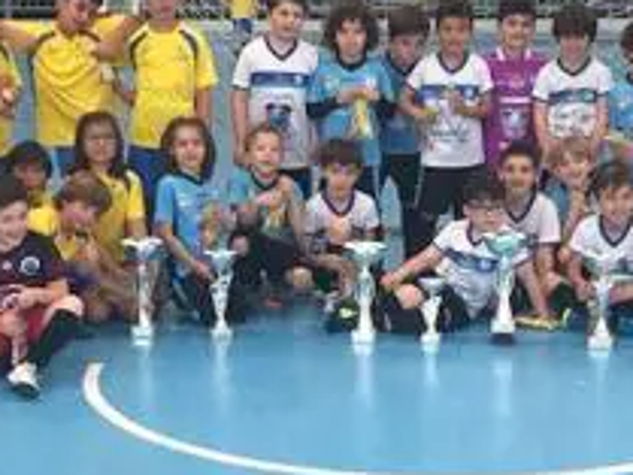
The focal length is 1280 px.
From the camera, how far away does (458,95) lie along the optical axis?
5752 millimetres

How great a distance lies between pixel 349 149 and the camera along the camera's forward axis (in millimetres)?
5462

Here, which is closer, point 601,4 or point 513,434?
point 513,434

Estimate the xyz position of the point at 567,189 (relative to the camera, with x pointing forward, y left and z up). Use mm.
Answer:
(5747, -1107, 220)

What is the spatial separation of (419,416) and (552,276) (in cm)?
127

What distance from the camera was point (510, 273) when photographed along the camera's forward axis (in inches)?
208

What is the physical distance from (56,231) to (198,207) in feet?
2.01

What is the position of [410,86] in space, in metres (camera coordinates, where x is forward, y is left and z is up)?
(5.85, -0.43, 0.69)

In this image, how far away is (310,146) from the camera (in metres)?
5.94

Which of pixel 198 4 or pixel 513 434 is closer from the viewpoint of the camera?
pixel 513 434

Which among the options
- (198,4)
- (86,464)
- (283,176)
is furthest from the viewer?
(198,4)

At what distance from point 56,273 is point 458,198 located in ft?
6.60

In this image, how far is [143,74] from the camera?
5796 millimetres

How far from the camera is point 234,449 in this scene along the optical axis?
422cm

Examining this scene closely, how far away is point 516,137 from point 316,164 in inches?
37.4

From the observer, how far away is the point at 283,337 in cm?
539

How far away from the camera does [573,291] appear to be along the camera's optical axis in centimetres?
554

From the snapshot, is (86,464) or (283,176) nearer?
(86,464)

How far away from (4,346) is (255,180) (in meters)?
1.33

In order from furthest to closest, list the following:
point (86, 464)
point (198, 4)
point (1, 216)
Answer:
point (198, 4)
point (1, 216)
point (86, 464)

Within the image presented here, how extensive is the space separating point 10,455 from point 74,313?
870mm

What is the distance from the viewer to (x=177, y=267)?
18.3 ft

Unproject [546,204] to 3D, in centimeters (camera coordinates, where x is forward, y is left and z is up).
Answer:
(546, -96, 15)
